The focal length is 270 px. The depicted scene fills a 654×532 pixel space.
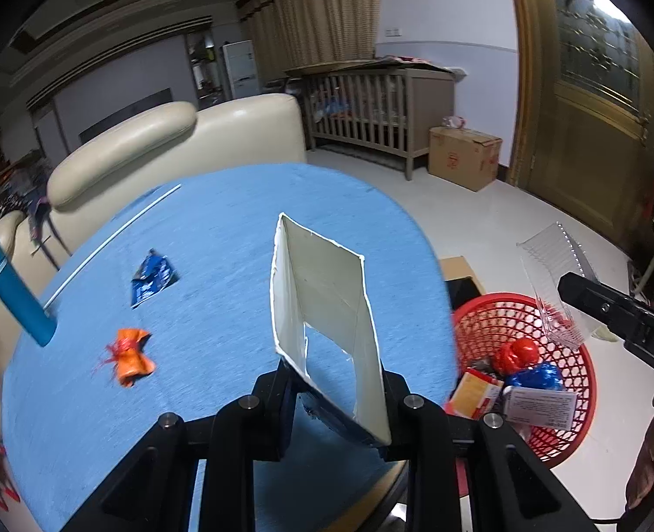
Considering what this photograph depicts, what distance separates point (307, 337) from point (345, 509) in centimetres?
15.8

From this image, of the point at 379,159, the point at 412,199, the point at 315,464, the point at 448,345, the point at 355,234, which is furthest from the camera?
the point at 379,159

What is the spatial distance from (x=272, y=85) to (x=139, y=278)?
416.6 cm

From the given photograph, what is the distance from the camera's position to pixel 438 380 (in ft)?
0.651

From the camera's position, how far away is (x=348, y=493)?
0.452 feet

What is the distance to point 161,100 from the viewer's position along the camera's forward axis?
3176 mm

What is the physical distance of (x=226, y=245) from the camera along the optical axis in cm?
38.5

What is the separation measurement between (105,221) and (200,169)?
1.132ft

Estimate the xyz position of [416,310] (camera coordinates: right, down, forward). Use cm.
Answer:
(9.0, 4.4, 25.7)

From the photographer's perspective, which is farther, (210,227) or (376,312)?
(210,227)

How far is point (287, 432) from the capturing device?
0.232 feet

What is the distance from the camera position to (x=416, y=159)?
203.8cm

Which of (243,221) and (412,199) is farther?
(412,199)

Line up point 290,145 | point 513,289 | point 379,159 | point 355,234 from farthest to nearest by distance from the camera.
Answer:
1. point 379,159
2. point 513,289
3. point 290,145
4. point 355,234

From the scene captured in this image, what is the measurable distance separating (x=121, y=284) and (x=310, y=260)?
0.418 metres

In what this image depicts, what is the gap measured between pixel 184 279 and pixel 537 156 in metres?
2.370

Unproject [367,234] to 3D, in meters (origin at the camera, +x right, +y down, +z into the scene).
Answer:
(0.055, -0.044, 0.362)

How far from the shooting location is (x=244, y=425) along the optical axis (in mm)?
63

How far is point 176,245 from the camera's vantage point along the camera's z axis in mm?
414

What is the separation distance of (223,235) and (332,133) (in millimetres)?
2273

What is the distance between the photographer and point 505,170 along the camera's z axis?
1.784 m

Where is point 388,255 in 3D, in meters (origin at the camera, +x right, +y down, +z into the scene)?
(0.076, -0.013, 0.324)

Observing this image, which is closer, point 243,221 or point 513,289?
point 243,221
